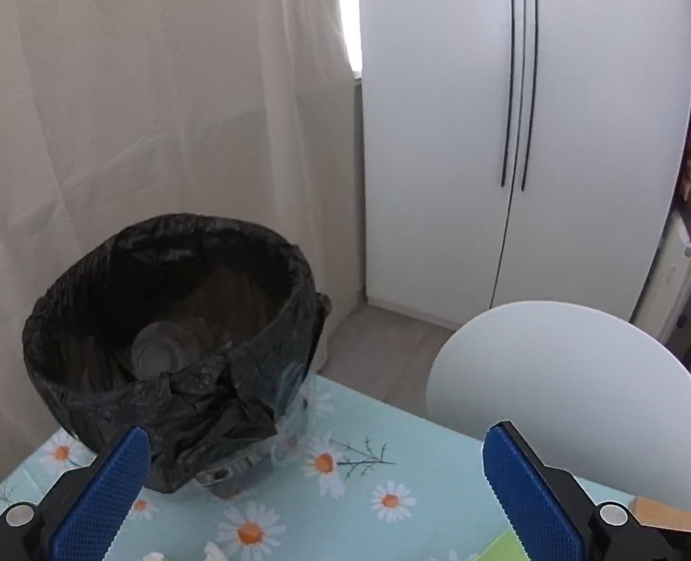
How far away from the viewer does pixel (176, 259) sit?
Approximately 16.3 inches.

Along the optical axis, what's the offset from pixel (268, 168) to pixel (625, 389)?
Approximately -22.3 inches.

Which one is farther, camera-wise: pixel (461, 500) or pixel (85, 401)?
Pixel (461, 500).

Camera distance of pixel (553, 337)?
Approximately 17.4 inches.

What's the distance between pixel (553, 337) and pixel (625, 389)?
Approximately 4.3 inches.

